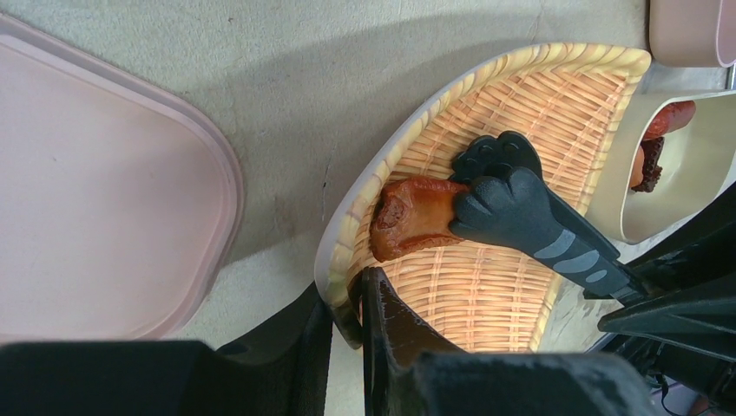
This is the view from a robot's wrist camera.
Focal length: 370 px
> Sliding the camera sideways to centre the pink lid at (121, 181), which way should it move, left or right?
Left.
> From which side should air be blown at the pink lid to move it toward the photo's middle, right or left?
Left.
